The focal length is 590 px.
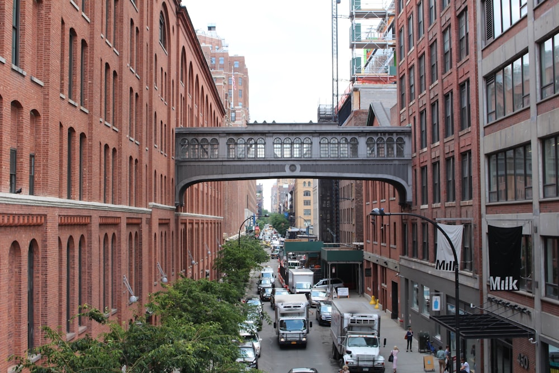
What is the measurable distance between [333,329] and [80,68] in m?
19.3

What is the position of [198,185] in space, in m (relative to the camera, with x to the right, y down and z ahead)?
(-6.92, -0.05, 49.94)

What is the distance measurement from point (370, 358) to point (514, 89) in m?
13.4

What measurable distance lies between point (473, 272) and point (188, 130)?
68.9 feet

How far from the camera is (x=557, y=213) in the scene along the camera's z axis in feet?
64.8

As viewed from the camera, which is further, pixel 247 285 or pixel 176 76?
pixel 247 285

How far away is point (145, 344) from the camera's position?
12.8m

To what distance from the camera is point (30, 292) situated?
51.2ft

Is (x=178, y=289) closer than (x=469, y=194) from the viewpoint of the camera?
Yes

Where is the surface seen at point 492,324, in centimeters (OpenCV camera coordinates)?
(827, 533, 2275)

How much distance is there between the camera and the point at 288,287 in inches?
2387

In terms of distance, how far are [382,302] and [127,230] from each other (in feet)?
95.2

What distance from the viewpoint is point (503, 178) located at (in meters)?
24.5

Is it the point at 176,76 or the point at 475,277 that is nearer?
the point at 475,277

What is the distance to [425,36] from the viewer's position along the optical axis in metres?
35.6

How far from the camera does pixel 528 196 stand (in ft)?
72.6

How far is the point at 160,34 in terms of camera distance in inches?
1394

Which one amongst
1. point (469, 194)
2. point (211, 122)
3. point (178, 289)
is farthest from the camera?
point (211, 122)

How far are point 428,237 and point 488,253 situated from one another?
31.3ft

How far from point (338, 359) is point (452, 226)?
958cm

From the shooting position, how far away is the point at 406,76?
132 ft

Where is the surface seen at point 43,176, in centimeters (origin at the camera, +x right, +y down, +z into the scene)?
(-647, -26, 1611)

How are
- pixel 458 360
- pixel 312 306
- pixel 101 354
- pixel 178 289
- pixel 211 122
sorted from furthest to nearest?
pixel 211 122, pixel 312 306, pixel 178 289, pixel 458 360, pixel 101 354
